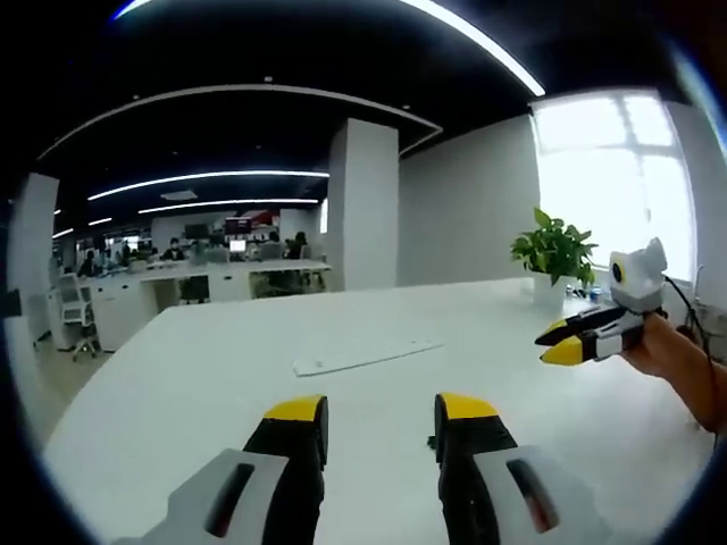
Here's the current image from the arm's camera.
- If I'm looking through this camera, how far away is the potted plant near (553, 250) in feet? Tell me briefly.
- Its depth is about 2.2 ft.
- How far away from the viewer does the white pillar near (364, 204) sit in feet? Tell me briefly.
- 9.9 ft.
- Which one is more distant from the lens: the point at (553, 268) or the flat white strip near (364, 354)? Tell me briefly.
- The point at (553, 268) sits farther back.
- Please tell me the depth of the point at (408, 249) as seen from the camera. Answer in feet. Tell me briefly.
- It's 12.8 ft away.
